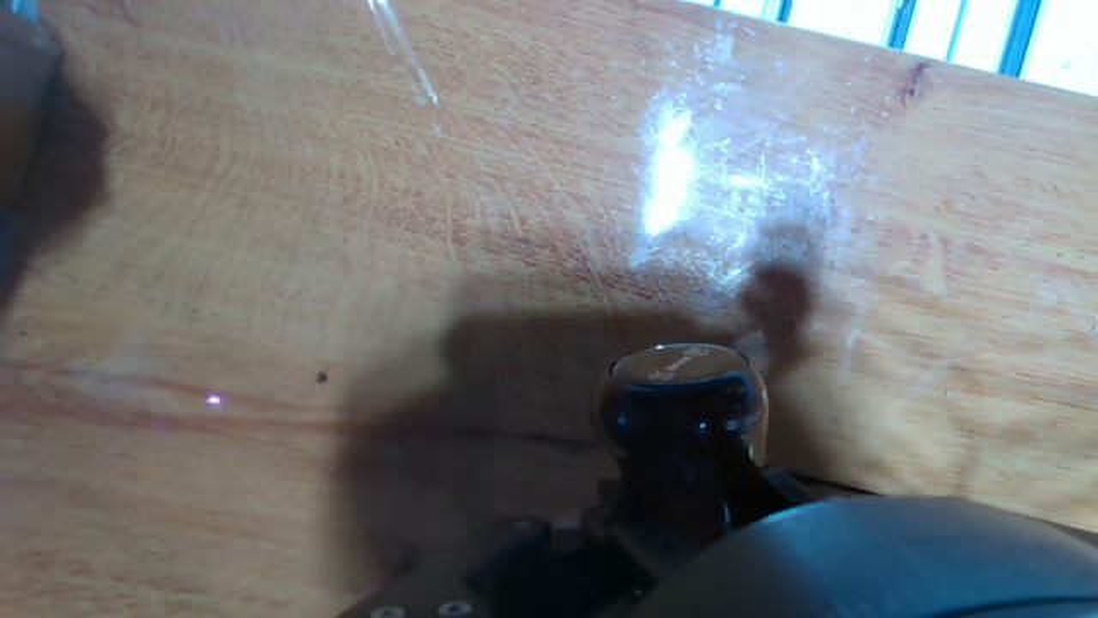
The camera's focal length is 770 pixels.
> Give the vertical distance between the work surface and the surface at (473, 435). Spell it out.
Zero millimetres
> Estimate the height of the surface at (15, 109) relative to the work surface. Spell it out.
Nineteen millimetres
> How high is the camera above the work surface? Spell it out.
Three hundred seven millimetres
